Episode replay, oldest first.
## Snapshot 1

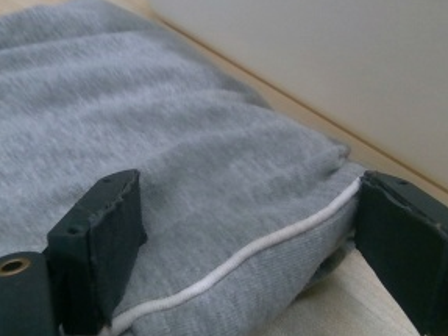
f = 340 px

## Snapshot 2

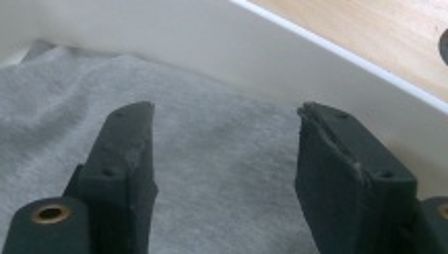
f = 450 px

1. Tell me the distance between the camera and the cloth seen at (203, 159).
6.5 inches
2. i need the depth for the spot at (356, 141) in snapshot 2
3.4 inches
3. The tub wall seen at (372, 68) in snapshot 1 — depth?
4.5 inches
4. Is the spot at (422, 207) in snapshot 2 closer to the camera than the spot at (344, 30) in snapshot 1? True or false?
True
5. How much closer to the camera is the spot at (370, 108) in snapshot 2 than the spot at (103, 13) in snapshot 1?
1.7 inches
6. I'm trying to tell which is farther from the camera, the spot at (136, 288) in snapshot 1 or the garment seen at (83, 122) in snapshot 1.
The garment seen at (83, 122) in snapshot 1
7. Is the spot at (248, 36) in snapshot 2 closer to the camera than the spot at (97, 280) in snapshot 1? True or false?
False
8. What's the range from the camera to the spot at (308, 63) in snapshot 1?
5.4 inches
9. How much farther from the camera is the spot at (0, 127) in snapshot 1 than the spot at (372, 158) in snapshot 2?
2.8 inches
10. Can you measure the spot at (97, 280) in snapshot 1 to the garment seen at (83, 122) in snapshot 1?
3.8 inches
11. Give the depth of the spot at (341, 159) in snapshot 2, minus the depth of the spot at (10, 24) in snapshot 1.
-3.7 inches
